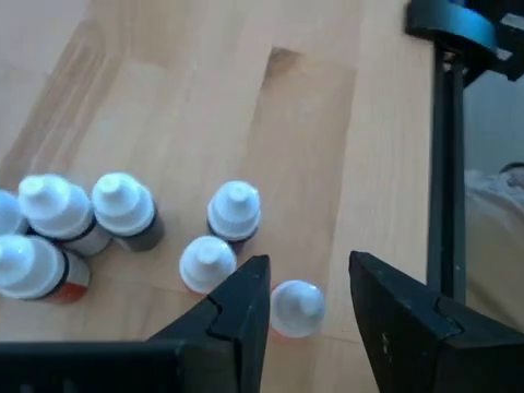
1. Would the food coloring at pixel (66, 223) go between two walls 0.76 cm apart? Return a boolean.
false
